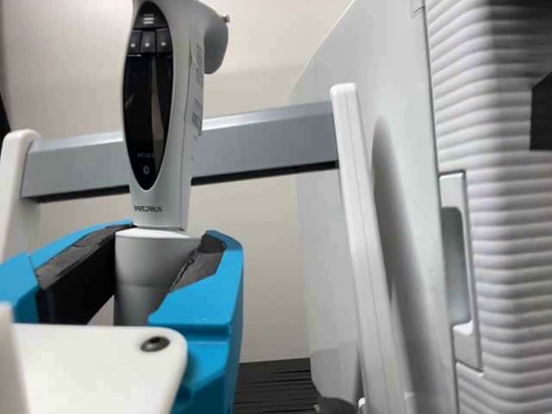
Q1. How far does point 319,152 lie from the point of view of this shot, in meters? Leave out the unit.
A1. 0.270

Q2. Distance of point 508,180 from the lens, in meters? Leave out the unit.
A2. 0.197

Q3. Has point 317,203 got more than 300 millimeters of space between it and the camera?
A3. yes

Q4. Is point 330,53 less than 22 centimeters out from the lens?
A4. no

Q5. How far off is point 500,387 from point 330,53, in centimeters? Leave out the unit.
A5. 31.9

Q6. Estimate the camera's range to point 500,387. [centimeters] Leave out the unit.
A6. 19.9

